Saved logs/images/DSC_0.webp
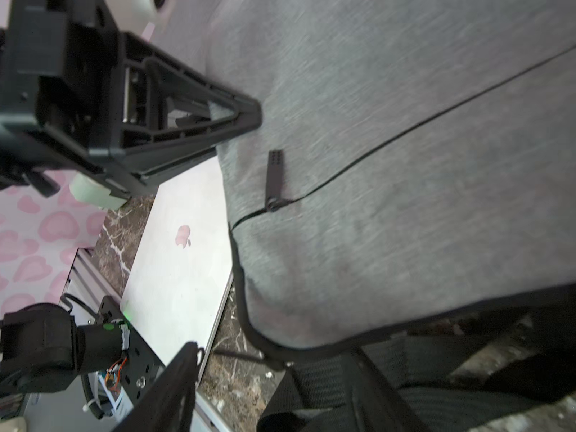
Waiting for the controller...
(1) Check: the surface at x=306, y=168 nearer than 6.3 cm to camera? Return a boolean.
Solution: False
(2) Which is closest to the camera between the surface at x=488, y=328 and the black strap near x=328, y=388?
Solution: surface at x=488, y=328
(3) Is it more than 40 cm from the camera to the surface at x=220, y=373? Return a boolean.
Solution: False
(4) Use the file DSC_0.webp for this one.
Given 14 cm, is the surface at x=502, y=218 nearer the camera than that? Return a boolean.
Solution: True
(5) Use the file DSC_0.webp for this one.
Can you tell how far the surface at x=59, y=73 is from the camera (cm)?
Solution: 8.6
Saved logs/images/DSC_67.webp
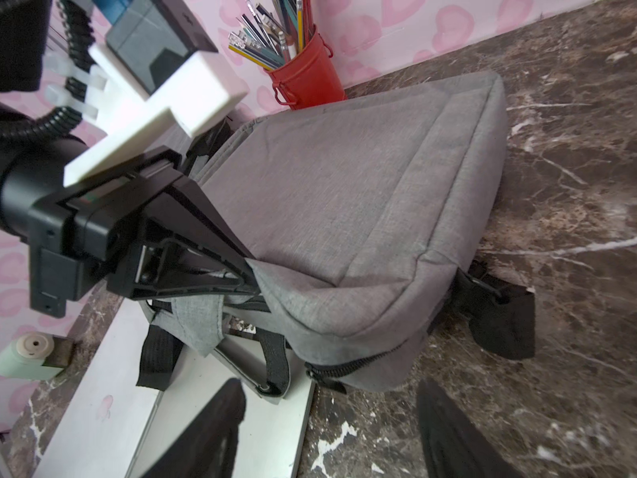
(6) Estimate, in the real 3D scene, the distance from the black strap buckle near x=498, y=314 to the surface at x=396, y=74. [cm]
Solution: 40.8
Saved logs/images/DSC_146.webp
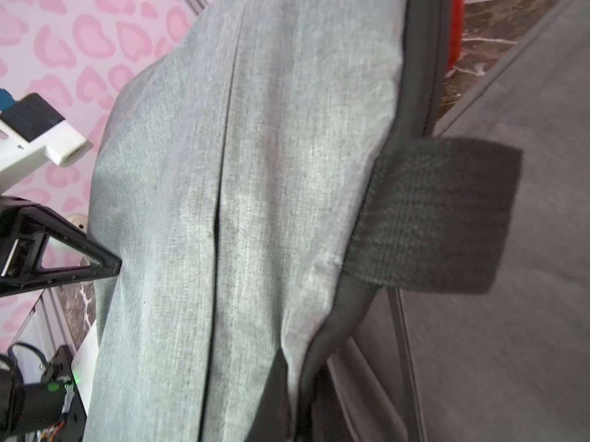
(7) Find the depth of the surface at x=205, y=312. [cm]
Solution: 9.7
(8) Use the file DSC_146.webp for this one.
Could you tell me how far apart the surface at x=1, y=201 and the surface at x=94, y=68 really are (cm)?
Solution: 51.6
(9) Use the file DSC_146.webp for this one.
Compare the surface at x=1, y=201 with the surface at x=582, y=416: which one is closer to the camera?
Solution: surface at x=582, y=416
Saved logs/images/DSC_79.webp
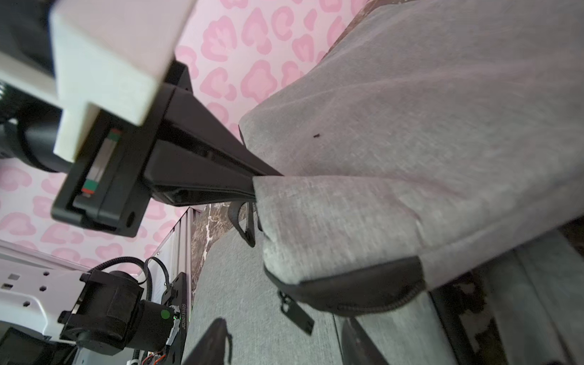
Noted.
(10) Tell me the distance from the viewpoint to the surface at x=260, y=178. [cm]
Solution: 13.9
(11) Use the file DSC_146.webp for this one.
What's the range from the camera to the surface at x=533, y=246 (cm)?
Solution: 15.2
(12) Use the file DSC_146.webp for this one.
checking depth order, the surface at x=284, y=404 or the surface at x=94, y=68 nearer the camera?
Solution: surface at x=284, y=404
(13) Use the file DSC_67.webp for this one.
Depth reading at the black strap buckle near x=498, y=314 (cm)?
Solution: 14.8
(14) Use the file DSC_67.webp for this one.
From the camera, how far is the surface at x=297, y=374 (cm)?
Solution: 26.8
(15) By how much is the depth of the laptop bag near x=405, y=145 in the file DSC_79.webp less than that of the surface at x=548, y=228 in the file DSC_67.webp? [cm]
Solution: 8.2
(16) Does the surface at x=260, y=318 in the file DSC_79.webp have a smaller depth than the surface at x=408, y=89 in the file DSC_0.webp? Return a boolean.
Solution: False
